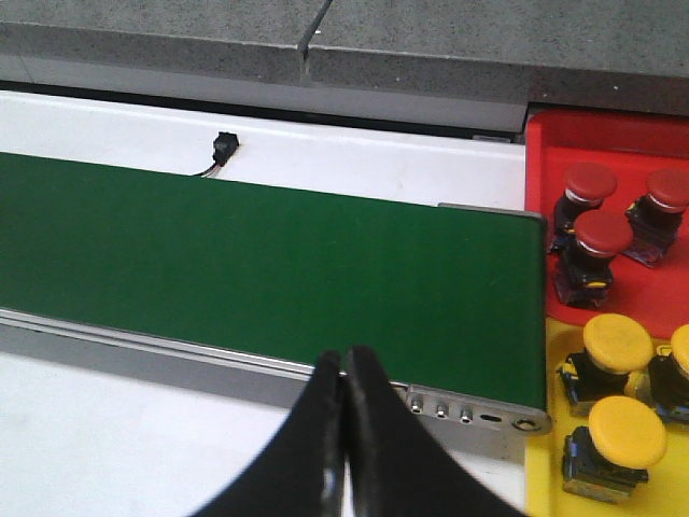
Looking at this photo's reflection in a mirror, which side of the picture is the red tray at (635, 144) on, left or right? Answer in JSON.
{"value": "left"}
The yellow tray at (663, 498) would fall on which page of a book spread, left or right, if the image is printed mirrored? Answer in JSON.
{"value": "left"}
